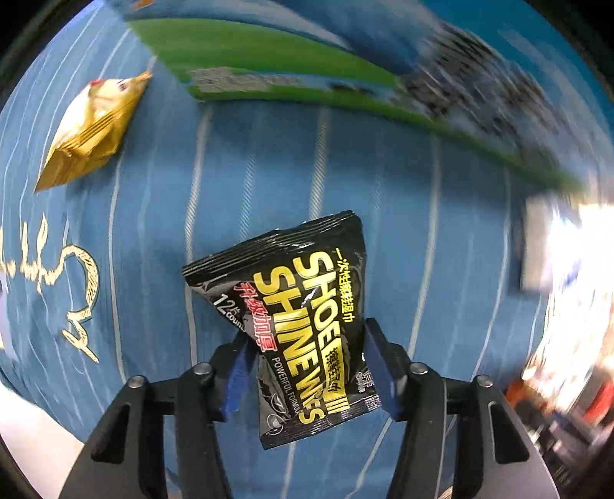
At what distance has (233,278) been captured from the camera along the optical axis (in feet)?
0.281

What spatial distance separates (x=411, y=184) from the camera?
0.398ft

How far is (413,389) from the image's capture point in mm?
65

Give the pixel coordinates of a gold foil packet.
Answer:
(92, 131)

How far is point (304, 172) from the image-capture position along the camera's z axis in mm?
117

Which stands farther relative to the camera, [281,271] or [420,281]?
[420,281]

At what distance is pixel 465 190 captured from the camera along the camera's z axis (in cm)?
12.2

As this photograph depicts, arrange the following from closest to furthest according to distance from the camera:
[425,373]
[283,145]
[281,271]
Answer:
[425,373], [281,271], [283,145]

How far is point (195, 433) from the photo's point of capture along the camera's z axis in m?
0.042

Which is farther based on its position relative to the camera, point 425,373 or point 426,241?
point 426,241

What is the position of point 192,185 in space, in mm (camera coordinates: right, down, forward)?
(-64, -40, 114)

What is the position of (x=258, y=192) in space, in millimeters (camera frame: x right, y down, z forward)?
(-27, -35, 117)

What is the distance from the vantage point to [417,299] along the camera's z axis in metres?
0.129

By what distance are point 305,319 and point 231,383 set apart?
1.51 inches

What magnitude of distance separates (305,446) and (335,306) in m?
0.131

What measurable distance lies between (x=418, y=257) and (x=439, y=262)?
16 mm

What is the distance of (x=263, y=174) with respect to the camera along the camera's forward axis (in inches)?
4.56

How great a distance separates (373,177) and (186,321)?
135 mm
